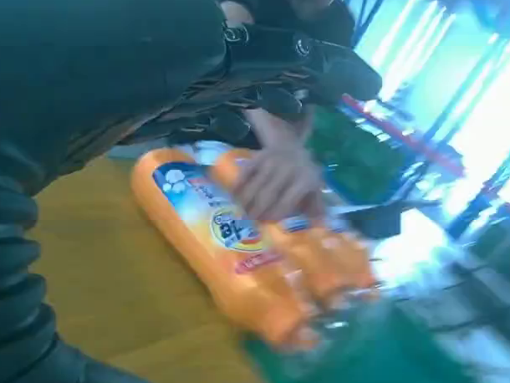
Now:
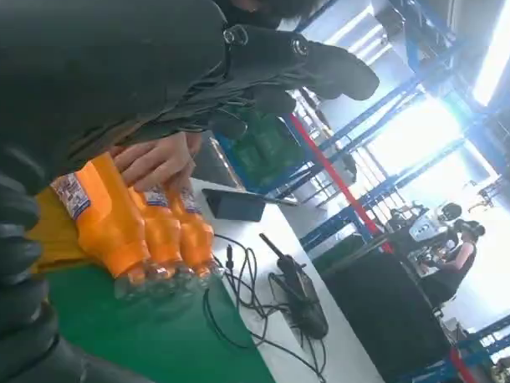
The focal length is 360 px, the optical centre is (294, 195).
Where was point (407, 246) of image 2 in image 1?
out of view
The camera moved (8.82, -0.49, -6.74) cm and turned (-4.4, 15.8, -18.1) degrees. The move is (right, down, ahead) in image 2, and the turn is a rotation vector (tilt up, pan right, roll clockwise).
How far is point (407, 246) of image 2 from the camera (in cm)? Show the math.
Same point in image 1: out of view, so can't triangulate
Estimated depth ~ 349.8 cm
